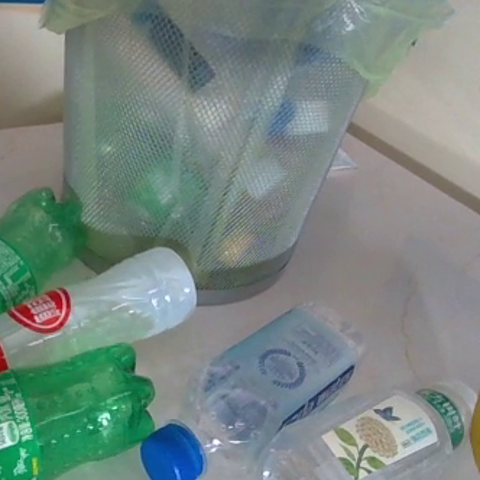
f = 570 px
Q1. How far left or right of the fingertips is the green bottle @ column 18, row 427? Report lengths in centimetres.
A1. Left 8.6 centimetres

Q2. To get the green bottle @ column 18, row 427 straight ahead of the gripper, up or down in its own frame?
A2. Down

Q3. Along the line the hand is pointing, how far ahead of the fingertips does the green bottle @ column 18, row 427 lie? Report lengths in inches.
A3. 4.9 inches

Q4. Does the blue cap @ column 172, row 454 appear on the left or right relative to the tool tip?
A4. Left

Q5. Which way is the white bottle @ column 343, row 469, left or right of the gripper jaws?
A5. Right

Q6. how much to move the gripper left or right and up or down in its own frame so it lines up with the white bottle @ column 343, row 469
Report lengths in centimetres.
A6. Right 7.0 centimetres, down 16.5 centimetres

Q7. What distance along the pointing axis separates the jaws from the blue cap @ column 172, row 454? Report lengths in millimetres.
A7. 134 millimetres

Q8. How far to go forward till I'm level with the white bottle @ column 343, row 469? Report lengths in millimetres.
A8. 123 millimetres

